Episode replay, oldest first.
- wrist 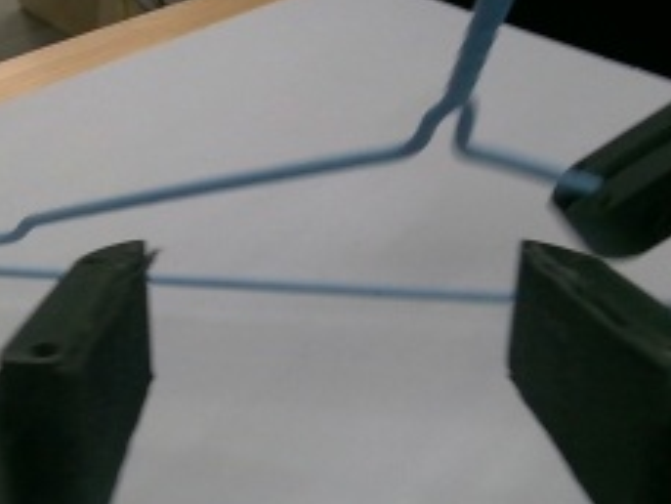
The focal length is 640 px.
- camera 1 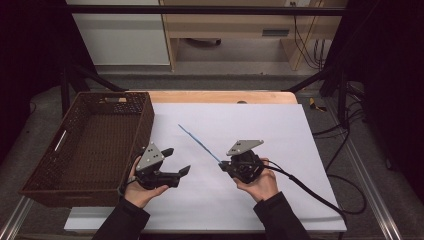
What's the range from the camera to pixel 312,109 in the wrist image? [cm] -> 41.9
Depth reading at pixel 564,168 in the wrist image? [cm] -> 39.2
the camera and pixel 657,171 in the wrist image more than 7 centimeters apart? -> yes
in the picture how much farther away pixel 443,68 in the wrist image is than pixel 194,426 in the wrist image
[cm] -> 23.8
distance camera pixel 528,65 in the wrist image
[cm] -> 49.0
